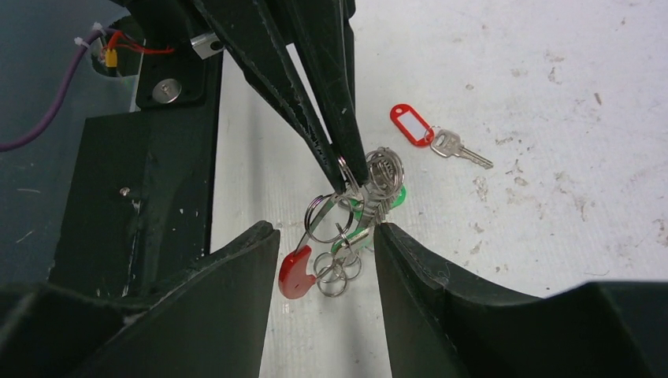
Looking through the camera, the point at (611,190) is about 26.8cm away.
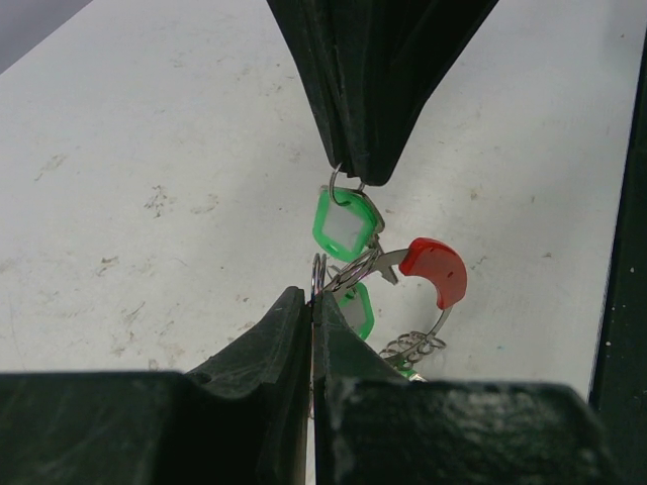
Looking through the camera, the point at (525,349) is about 26.6cm away.
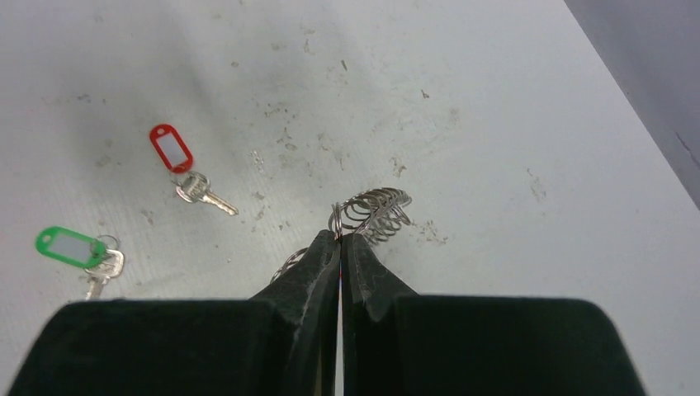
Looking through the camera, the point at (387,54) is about 39.3cm away.
